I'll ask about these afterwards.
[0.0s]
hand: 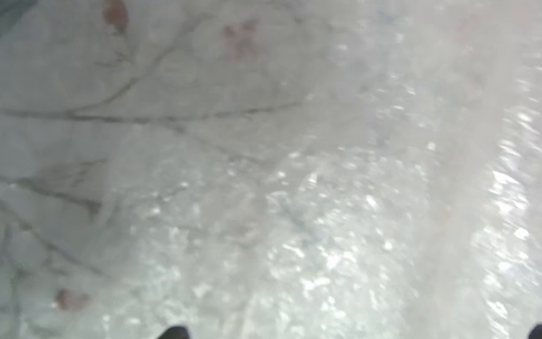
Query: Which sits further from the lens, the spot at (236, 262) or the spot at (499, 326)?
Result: the spot at (499, 326)
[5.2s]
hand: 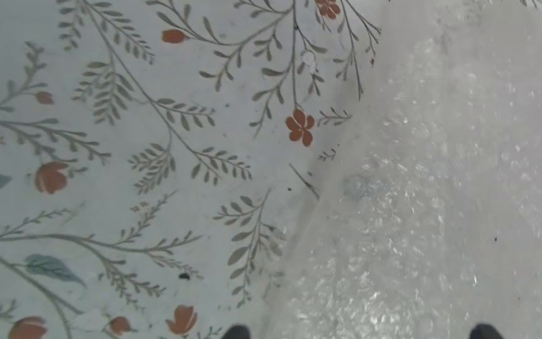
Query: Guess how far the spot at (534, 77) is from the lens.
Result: about 28.4 centimetres
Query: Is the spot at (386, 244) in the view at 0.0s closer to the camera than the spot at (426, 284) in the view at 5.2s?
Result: yes
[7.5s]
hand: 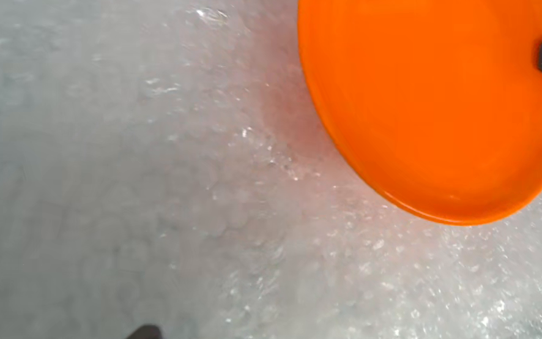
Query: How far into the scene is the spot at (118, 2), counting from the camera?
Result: about 19.8 centimetres
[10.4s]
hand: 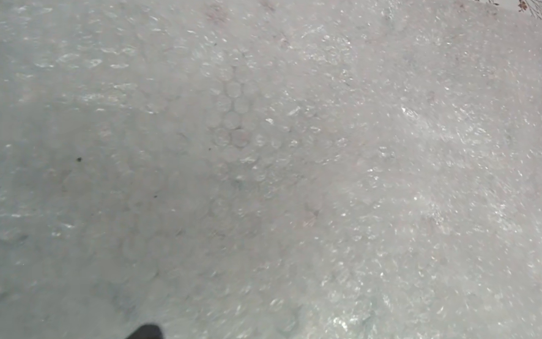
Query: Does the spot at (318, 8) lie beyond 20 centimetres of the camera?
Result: yes
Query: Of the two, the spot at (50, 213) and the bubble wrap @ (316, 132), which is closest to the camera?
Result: the spot at (50, 213)
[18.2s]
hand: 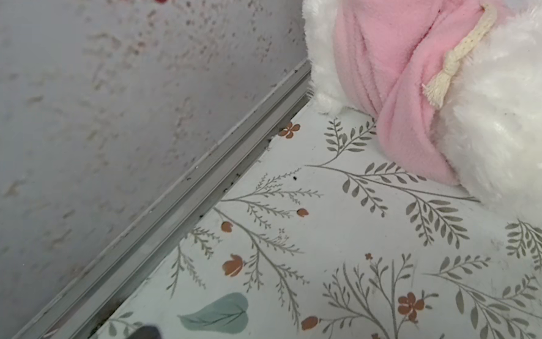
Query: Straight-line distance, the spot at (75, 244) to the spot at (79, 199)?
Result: about 2.9 centimetres
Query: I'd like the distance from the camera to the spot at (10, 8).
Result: about 22.7 centimetres
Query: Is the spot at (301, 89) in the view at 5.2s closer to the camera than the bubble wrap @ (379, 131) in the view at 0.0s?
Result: no
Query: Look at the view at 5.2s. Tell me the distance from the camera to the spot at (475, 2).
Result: about 27.6 centimetres
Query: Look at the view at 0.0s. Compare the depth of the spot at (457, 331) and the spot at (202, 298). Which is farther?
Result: the spot at (457, 331)
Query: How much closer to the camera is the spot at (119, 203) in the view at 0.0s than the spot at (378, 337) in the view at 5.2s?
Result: 10.4 centimetres
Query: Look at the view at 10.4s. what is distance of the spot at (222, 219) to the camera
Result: about 23.6 centimetres
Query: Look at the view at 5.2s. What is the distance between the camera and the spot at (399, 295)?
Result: about 23.5 centimetres
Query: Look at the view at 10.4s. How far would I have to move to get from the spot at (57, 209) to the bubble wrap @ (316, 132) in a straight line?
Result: about 13.5 centimetres
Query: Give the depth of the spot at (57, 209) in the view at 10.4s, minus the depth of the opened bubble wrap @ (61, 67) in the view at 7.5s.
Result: 3.3 centimetres
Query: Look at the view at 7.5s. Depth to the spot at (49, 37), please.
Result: about 18.7 centimetres
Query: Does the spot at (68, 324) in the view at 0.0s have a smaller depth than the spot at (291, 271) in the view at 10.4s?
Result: yes
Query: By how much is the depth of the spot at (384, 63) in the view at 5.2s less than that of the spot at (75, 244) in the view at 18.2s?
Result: 5.8 centimetres
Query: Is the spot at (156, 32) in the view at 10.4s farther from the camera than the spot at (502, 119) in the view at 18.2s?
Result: yes
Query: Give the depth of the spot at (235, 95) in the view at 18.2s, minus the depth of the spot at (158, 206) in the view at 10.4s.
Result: 13.1 centimetres
